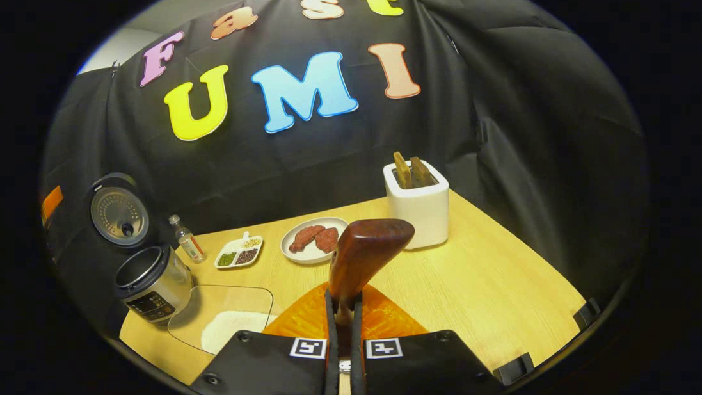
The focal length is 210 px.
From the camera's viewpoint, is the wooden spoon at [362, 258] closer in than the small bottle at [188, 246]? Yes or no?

Yes

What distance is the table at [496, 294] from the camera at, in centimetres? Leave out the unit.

25.1

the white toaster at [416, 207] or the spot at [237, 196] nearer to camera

white toaster at [416, 207]

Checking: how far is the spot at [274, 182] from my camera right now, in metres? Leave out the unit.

0.831

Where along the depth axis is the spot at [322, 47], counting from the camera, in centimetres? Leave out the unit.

63.2

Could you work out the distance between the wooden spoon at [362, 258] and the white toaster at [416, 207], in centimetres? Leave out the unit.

33.6

